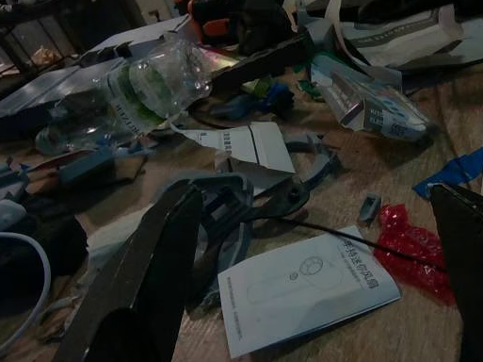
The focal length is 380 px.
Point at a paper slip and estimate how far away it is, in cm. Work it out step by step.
Location: (297, 288)
Edges: (223, 314), (378, 263)
Size in the image = √((378 − 223)² + (314 − 263)²) = 163 px
Actual size ≈ 8.6 cm
Distance from the camera = focal length × actual size ÷ size in the image = 380 × 8.6 ÷ 163 = 20.0 cm
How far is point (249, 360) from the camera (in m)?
0.186
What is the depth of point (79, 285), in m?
0.251
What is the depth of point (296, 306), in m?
0.194
